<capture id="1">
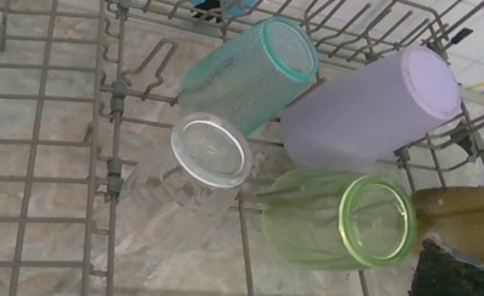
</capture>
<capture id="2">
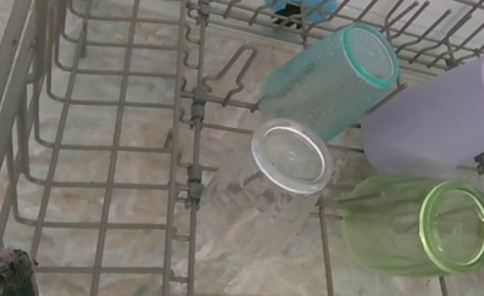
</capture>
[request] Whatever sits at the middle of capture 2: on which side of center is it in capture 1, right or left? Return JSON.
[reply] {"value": "left"}
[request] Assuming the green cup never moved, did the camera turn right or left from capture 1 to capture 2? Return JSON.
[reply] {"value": "left"}
